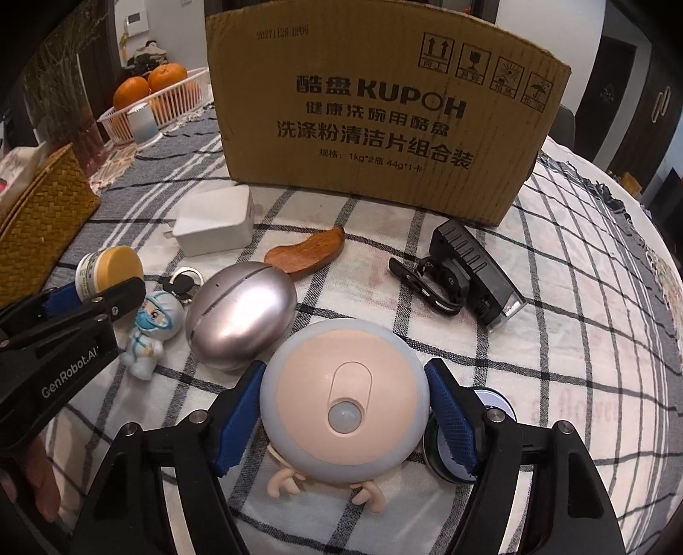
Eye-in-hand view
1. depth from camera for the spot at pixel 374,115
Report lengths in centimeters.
13.4
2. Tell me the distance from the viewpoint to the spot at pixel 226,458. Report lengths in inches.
2.5
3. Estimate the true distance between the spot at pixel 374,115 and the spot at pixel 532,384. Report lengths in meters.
0.191
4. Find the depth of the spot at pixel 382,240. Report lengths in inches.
6.9
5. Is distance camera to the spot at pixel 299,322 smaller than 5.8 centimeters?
no
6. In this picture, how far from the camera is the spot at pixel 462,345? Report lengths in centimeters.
13.8
